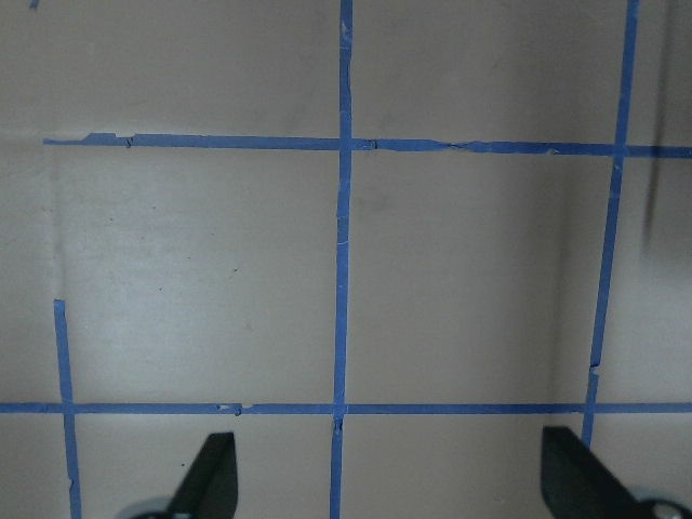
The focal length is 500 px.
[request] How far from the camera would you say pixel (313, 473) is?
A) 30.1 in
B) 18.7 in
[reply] B)
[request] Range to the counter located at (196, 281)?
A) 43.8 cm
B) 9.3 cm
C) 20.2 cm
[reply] A)
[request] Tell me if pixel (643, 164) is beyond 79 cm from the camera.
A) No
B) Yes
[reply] A)
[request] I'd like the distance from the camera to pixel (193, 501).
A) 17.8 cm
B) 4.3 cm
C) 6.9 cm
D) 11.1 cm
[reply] D)
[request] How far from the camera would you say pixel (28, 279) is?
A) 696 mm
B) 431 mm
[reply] B)
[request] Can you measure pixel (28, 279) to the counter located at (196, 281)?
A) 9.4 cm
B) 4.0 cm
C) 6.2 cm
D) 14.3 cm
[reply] D)
